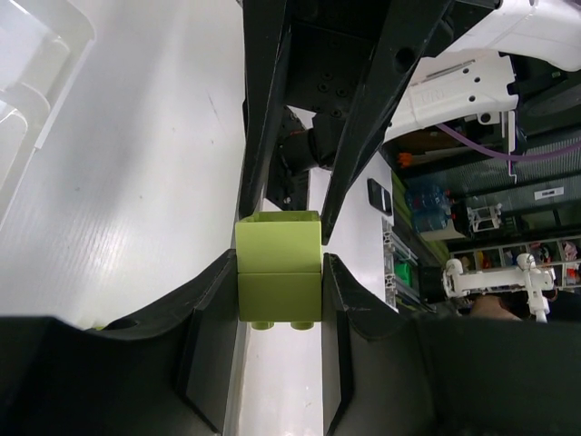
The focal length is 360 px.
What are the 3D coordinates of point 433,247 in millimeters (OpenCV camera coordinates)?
(2042, 374, 5083)

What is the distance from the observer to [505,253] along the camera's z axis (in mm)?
5033

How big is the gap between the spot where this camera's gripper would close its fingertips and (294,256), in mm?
18

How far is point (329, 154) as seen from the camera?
0.52 m

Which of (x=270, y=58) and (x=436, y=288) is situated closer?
(x=270, y=58)

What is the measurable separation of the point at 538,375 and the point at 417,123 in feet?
1.58

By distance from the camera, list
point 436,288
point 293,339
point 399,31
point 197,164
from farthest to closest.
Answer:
point 436,288
point 293,339
point 197,164
point 399,31

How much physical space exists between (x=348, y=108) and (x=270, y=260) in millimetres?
102

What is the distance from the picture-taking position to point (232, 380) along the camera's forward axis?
41.6 cm

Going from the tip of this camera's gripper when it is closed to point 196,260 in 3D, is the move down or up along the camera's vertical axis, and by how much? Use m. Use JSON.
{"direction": "down", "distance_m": 0.028}

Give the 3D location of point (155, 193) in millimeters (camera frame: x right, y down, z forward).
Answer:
(-144, -29, 381)

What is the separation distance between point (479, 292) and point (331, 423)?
119.8 centimetres

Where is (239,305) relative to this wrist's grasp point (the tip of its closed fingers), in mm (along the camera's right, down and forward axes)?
(-14, 16, -13)

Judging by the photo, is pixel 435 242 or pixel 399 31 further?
pixel 435 242

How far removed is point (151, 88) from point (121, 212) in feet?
0.50

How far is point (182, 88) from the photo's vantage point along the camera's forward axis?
1.446ft

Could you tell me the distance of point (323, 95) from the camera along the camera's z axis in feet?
0.61

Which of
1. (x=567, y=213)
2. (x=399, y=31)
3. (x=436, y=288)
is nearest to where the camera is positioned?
(x=399, y=31)

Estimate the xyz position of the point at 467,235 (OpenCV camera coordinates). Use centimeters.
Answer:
(235.3, 19.1, 470.5)

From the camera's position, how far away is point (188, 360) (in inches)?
2.99

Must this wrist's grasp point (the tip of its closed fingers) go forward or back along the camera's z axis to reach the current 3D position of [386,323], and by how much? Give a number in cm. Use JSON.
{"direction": "back", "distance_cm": 7.3}

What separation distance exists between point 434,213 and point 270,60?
4.69 m

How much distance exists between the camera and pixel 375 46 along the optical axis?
14.6cm

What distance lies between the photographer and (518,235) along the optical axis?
4.90 meters

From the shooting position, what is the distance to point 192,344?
0.08 m

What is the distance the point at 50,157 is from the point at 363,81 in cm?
27.8
